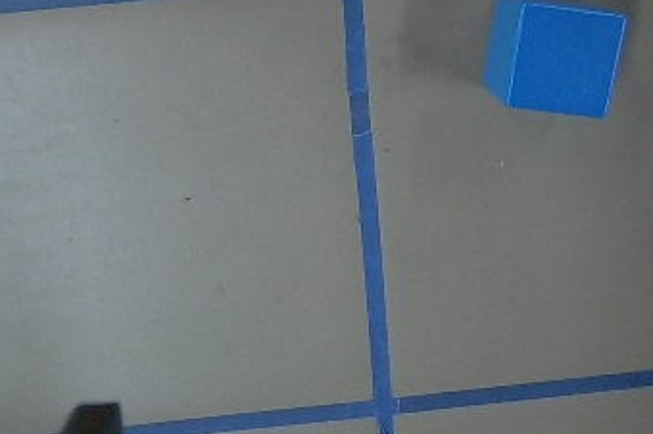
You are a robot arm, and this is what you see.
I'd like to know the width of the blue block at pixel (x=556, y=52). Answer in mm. About 60 mm
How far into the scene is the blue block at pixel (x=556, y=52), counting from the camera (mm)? About 407 mm
